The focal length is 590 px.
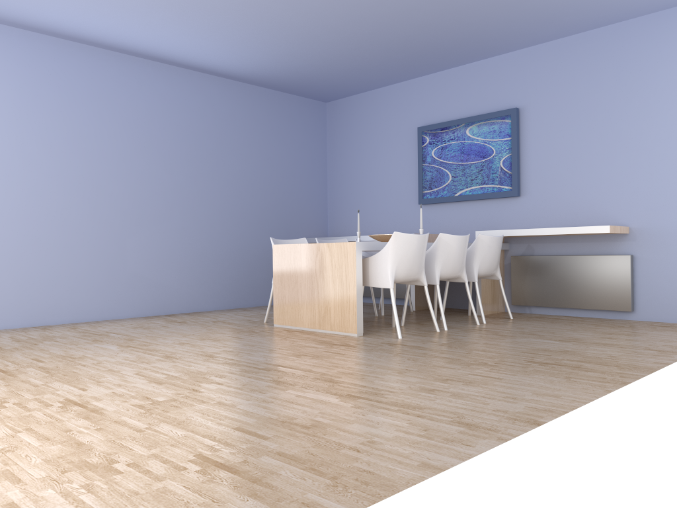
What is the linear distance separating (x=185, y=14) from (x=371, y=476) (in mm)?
4525

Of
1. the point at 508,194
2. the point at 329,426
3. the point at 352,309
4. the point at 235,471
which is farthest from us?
the point at 508,194

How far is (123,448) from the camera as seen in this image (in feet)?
6.30

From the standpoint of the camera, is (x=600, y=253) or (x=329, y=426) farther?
(x=600, y=253)

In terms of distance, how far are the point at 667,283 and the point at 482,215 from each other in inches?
75.8

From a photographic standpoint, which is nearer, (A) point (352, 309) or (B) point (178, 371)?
(B) point (178, 371)

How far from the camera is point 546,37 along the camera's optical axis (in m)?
5.67

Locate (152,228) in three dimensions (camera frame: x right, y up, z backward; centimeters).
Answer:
(-196, 27, -618)

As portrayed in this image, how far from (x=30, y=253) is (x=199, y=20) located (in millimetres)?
2595

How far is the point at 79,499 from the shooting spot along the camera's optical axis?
59.8 inches

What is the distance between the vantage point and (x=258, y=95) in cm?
719

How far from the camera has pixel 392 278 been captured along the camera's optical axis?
4422mm

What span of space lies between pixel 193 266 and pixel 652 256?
15.0 feet

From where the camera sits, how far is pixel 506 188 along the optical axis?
6.05m

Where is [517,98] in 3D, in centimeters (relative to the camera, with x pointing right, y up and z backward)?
(184, 159, -603)

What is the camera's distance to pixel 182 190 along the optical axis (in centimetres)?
643

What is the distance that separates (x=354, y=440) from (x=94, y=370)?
1.91 m

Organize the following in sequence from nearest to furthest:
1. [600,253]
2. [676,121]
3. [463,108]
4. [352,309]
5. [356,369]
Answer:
[356,369], [352,309], [676,121], [600,253], [463,108]

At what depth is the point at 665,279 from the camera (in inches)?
200

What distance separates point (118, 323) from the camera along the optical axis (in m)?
5.56

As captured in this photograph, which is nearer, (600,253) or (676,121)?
(676,121)

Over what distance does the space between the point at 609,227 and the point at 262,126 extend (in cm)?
418

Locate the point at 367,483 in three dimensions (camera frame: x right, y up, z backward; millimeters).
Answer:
(80, -627, -1600)
